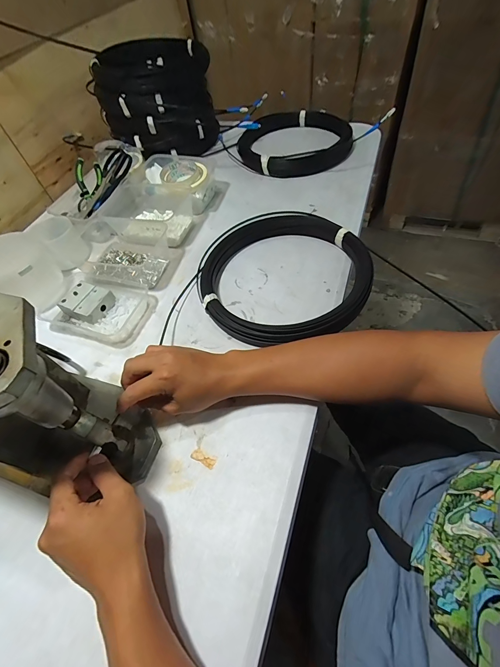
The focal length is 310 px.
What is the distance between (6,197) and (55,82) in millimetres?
335

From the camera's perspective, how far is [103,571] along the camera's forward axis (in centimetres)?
26.9

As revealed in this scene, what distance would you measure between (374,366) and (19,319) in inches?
13.98

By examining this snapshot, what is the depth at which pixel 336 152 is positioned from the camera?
681 millimetres

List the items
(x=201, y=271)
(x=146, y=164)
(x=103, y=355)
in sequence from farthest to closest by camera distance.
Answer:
(x=146, y=164) → (x=201, y=271) → (x=103, y=355)

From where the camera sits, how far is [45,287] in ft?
1.888

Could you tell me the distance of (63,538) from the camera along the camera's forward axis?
0.902 ft

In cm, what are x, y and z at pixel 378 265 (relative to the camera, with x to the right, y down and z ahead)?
(61.9, -32.8, 149.5)

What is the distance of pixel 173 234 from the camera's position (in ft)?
2.034

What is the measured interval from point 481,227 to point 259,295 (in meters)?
1.459

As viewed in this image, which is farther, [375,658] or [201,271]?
[201,271]

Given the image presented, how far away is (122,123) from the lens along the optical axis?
748 mm

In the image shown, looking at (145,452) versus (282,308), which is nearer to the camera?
(145,452)

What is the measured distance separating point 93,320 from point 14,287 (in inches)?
5.80

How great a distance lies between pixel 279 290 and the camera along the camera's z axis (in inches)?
21.17

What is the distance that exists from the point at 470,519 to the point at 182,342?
0.421 m

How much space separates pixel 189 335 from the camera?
0.510m

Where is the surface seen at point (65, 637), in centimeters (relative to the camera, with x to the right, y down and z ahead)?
(-18.4, 30.3, 30.8)

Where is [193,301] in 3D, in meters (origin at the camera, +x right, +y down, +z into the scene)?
(-0.099, -0.056, 0.544)

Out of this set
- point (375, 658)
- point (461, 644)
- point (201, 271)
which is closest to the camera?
point (461, 644)

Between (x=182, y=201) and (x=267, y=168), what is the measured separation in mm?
224

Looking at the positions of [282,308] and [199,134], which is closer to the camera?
[282,308]

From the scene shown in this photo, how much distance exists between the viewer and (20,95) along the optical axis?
30.85 inches
